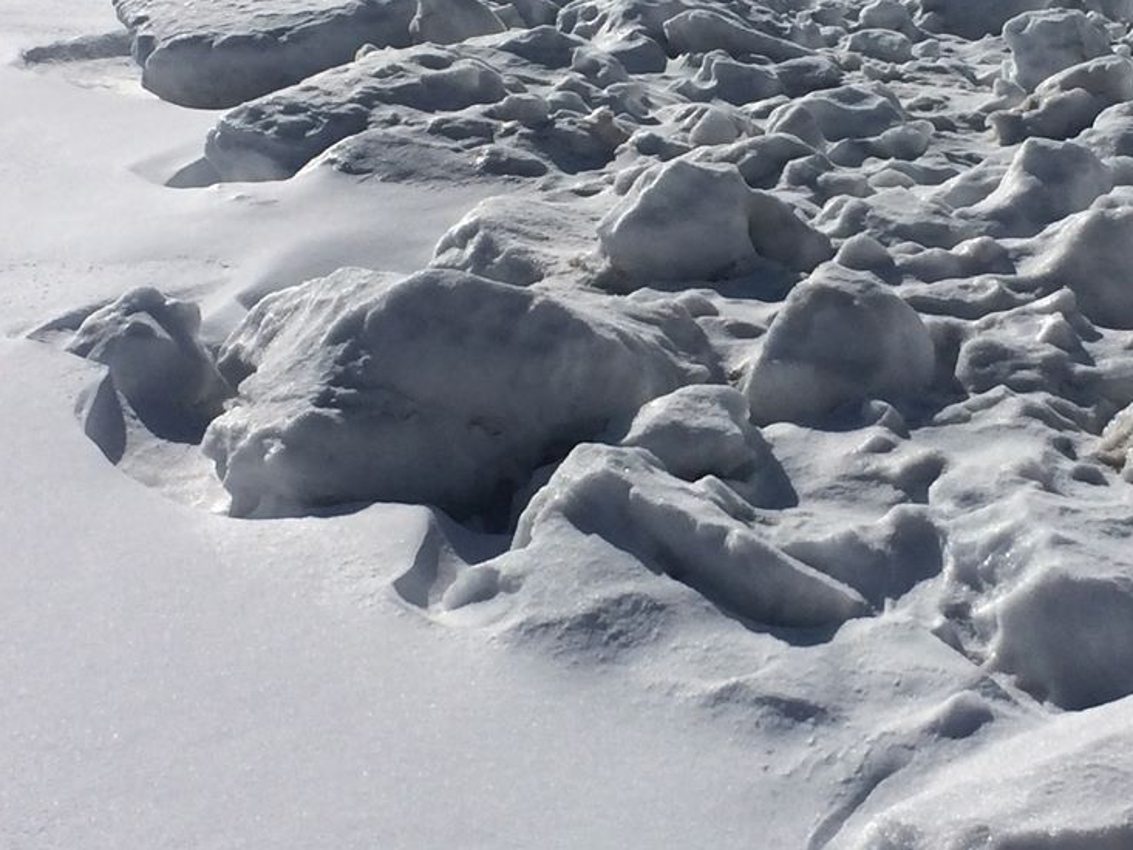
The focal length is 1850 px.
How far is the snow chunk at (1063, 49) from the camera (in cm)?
489.5
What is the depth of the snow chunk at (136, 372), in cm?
252.7
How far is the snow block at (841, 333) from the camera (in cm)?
261.5
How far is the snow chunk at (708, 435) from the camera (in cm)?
231.4
